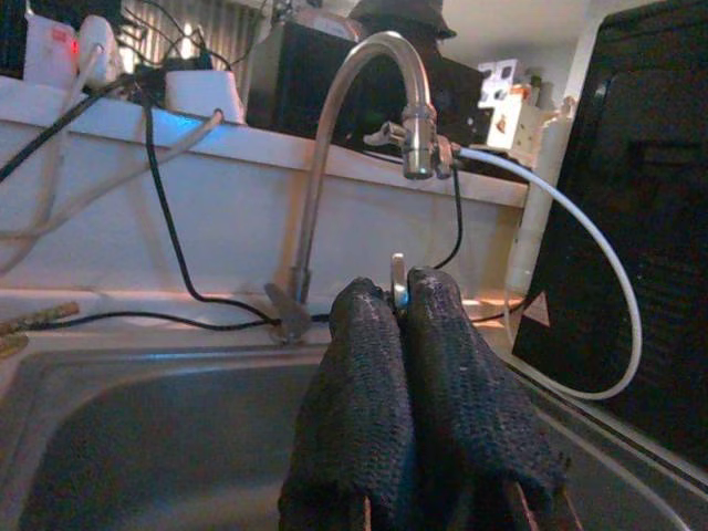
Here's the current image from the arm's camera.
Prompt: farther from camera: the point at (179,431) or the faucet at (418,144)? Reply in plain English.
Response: I think the point at (179,431).

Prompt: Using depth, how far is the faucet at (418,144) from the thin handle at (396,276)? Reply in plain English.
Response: Looks like 0.254 metres.

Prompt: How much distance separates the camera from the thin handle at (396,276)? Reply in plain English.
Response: Estimated at 0.093 metres.

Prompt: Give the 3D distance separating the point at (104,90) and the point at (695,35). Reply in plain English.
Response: I get 0.549 metres.

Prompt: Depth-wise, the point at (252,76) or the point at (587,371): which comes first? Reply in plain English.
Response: Looks like the point at (587,371).

